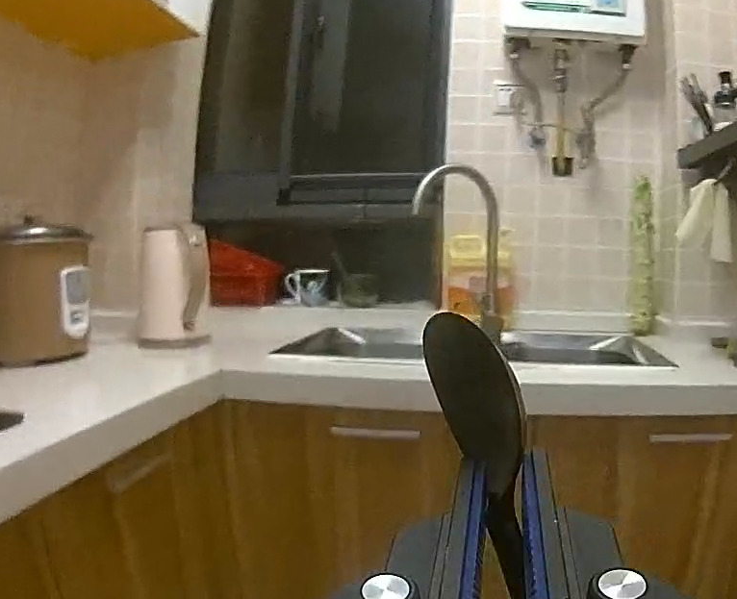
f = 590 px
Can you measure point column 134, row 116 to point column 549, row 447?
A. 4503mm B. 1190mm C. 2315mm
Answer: B
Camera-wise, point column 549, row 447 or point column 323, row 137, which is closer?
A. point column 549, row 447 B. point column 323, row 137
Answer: A
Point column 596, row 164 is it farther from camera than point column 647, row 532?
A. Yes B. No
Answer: A
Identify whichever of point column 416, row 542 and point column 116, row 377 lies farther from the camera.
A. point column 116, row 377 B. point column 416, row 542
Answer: A
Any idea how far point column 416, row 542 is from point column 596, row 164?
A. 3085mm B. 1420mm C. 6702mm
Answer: B
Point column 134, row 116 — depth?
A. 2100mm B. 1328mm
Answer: B
